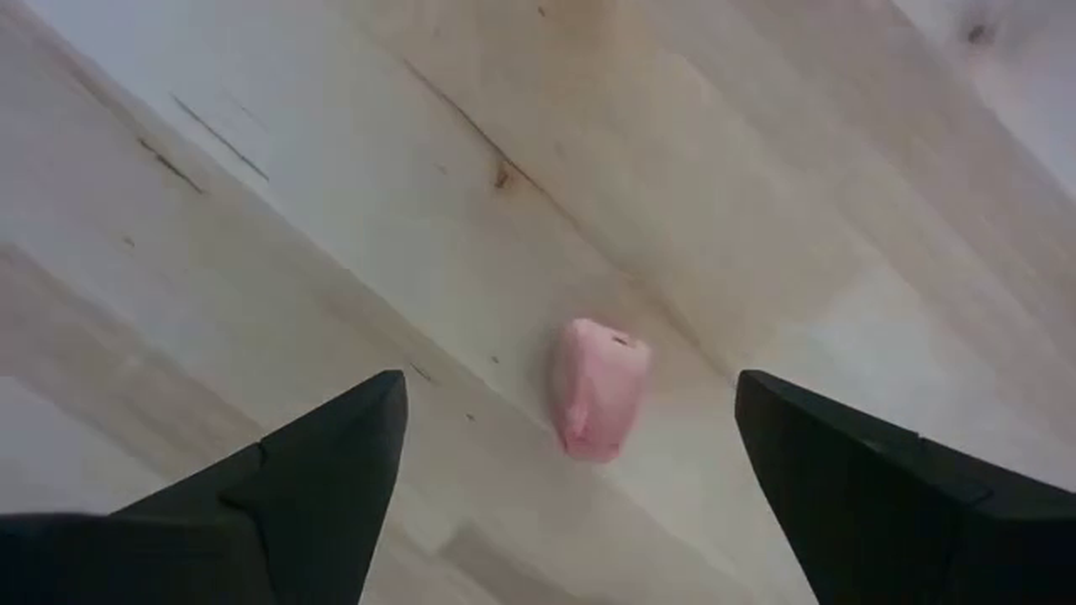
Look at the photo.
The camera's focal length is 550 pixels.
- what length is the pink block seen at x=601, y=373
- 30 mm.
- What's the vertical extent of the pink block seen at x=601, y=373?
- 15 mm.
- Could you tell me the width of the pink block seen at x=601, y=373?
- 21 mm.
